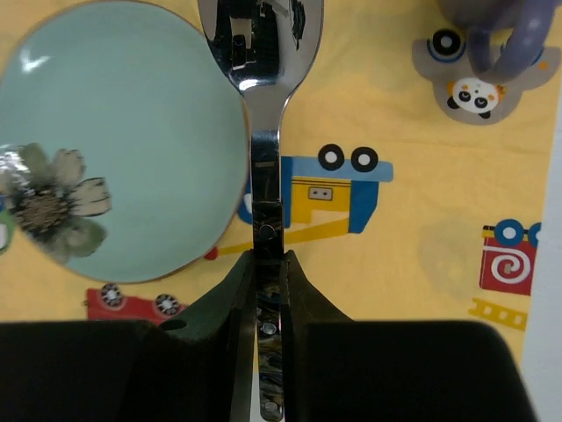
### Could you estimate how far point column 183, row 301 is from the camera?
26.7 centimetres

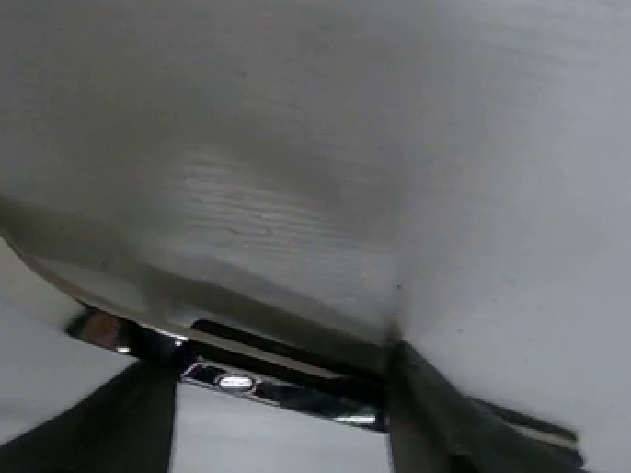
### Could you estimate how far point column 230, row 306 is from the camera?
14.0 centimetres

